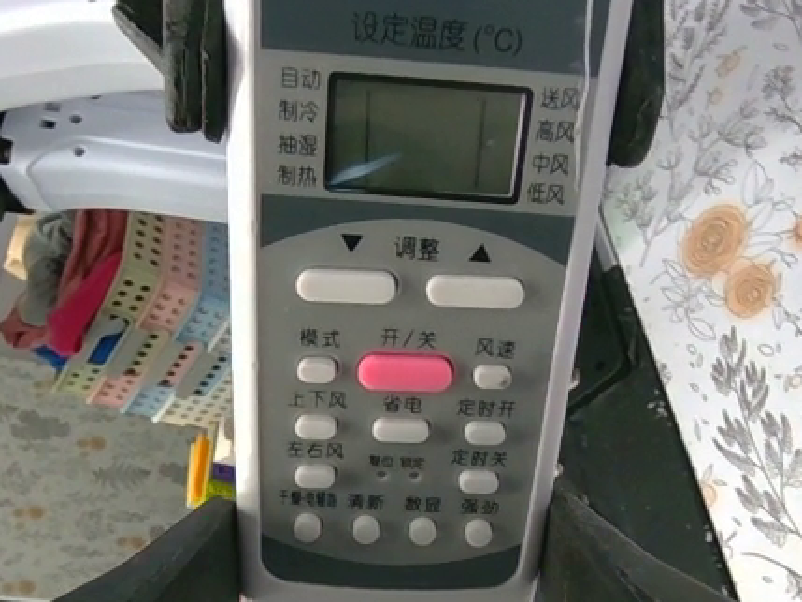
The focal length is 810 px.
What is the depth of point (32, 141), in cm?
42.0
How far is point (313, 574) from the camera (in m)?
0.137
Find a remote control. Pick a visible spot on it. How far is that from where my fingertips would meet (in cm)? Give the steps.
Where the fingertips would meet: pixel (392, 508), depth ≈ 14.9 cm
Remote control: pixel (425, 62), depth ≈ 10.4 cm
Forward = object depth - fingertip depth = 10.4 - 14.9 = -4.5 cm
Right of the fingertips ≈ 0.5 cm
Down from the fingertips ≈ -6.3 cm
Total distance = √(forward² + right² + down²) = √((-4.5)² + 0.5² + (-6.3)²) = 7.8 cm
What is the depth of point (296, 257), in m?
0.114
